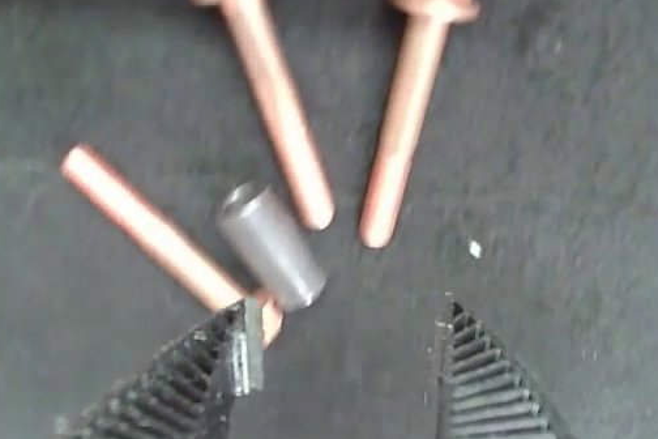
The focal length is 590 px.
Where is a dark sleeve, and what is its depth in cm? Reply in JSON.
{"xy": [272, 246], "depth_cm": 15.0}
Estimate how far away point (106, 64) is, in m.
0.133
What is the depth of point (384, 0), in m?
0.128
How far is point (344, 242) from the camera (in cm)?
15.5
